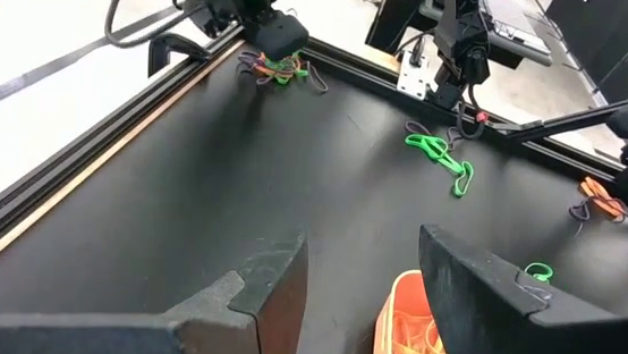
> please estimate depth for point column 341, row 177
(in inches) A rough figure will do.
18 in
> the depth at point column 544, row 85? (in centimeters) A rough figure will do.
321 cm
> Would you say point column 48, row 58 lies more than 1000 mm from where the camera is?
yes
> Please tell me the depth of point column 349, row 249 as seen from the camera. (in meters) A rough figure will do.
0.38 m
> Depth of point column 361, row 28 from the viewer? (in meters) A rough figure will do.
2.71 m
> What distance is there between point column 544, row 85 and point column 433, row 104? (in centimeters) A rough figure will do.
328 cm
